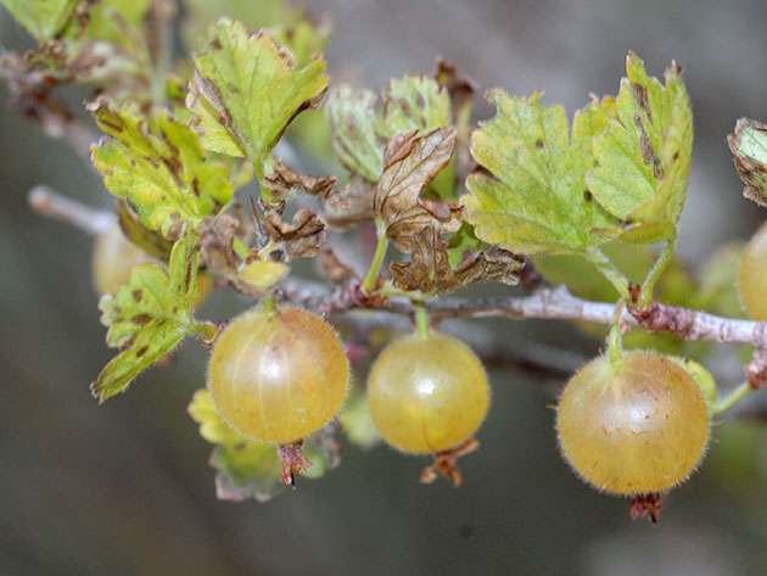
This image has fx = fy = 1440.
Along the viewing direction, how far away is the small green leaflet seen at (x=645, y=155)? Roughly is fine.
approx. 9 cm
